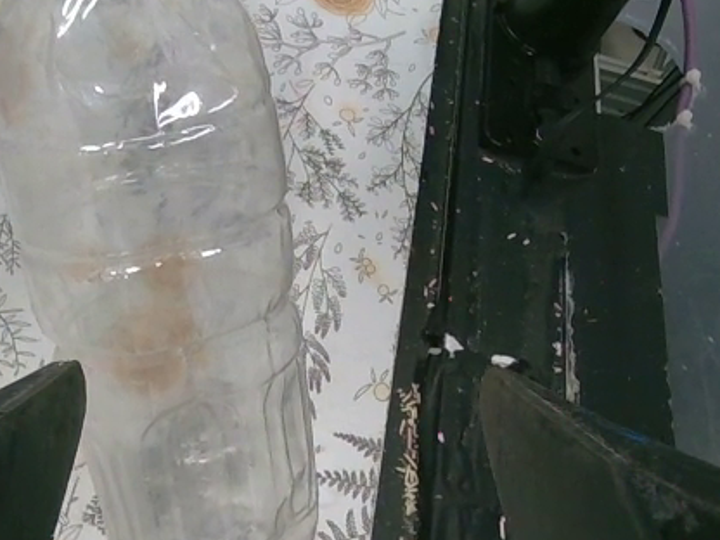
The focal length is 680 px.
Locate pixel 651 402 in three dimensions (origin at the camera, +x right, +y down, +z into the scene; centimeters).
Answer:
(14.3, 6.6, 34.7)

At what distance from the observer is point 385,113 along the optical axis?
391mm

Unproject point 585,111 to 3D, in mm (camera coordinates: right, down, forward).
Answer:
(135, -95, 427)

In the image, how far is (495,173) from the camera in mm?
395

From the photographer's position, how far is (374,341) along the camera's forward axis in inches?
12.69

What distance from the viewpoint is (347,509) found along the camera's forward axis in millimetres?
283

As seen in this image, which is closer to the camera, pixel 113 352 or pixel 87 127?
pixel 87 127

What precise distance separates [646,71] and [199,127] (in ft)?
1.322

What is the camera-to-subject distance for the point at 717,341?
0.376 metres

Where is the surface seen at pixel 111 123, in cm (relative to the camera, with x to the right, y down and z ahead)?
(-5.0, -2.9, 13.3)

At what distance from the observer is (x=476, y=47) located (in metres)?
0.439

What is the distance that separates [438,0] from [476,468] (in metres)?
0.297

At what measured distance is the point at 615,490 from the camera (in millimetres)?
91

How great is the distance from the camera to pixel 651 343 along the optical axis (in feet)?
1.194

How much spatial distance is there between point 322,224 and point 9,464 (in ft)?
0.819

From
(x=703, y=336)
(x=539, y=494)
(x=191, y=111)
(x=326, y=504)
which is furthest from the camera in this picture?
(x=703, y=336)

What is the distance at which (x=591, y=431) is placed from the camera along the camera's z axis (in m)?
0.106

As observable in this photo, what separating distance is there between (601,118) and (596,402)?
0.186m

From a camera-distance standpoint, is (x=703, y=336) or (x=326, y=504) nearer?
(x=326, y=504)

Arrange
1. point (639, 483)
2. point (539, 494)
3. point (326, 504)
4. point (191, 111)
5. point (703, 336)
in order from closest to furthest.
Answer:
point (639, 483) → point (539, 494) → point (191, 111) → point (326, 504) → point (703, 336)

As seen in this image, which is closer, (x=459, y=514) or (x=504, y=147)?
(x=459, y=514)

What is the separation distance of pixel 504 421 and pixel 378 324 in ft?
0.625

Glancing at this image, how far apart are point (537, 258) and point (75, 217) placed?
0.282 metres
